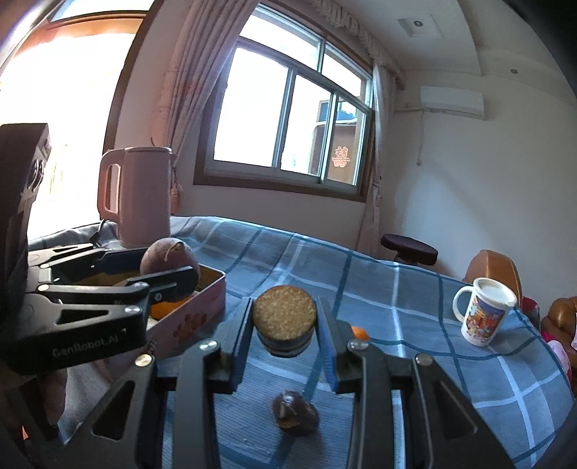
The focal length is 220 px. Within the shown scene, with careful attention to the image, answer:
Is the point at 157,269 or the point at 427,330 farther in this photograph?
the point at 427,330

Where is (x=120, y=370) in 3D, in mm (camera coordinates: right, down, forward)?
(-131, 101, 122)

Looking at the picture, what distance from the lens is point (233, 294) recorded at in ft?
1.088

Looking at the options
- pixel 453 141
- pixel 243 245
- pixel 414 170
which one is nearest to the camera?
pixel 243 245

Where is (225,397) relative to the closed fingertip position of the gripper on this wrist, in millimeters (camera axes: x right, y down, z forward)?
(-50, 97, 29)

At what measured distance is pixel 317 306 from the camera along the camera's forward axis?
11.0 centimetres

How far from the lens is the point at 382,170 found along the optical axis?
222.2 cm

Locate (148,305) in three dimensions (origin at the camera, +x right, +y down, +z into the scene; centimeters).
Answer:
(-6.8, 3.0, 9.6)

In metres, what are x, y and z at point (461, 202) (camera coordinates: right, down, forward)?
(1.892, -0.471, 1.712)

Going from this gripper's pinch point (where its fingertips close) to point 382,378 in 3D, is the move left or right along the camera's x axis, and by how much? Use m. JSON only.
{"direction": "right", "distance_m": 0.031}

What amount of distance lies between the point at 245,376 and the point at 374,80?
267.8cm

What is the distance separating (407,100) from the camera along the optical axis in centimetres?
192.4

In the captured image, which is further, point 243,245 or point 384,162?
point 384,162

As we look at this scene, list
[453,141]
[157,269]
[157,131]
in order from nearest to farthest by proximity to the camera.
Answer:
[157,269] < [157,131] < [453,141]

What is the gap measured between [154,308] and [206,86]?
114.3 cm

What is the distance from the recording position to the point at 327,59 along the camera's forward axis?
1.526 metres

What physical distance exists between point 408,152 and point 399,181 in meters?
0.375

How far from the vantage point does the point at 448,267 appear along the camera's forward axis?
6.220 feet

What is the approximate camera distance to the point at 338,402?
0.548ft

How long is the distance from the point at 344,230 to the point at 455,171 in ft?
4.797

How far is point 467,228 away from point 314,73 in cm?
209.5

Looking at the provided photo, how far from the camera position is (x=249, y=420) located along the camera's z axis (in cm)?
13.9

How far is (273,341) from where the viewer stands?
100 millimetres

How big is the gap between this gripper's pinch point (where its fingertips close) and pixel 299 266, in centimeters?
29.7

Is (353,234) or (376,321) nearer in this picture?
(376,321)

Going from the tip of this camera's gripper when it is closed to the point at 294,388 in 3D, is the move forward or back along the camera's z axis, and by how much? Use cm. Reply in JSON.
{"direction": "forward", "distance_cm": 5.1}

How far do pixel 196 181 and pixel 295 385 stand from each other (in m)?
1.218
